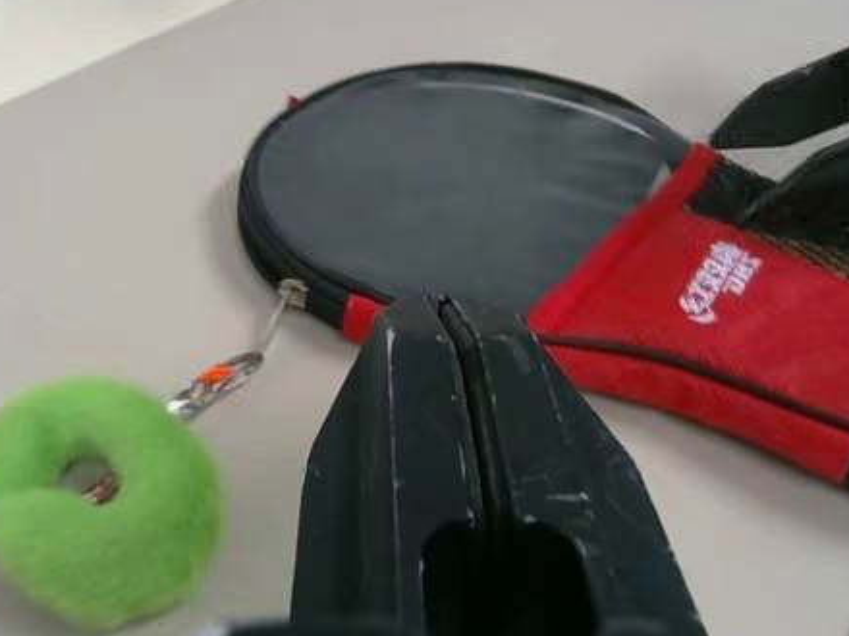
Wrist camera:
[request] Give your best guess for how wide the fuzzy green pom-pom is. (Unit: meters)
[reply] 0.055 m
